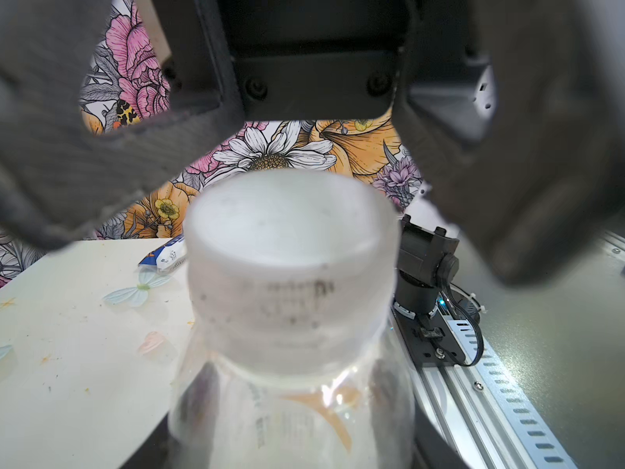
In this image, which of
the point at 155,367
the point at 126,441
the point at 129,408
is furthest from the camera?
the point at 155,367

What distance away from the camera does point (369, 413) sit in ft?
0.25

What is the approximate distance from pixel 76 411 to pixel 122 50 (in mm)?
595

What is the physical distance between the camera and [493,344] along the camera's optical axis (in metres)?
0.41

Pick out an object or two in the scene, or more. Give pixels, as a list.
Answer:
- white cap (291, 251)
- clear bottle (291, 423)

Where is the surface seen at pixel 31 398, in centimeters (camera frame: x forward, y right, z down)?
(32.5, -36.6, 20.0)

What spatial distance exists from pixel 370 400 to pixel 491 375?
37.8 cm

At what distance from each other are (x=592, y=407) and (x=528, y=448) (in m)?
0.11

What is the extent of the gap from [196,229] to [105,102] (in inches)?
27.50

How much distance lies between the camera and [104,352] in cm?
38.1

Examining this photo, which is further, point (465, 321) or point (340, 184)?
point (465, 321)

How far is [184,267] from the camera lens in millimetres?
545

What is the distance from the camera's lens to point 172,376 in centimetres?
35.2

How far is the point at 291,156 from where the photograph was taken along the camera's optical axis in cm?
63.2

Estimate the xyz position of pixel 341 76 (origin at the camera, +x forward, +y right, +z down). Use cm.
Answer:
(8.5, 0.9, -4.8)

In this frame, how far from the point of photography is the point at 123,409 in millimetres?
319

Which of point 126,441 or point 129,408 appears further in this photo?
point 129,408

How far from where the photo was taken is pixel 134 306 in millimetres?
456
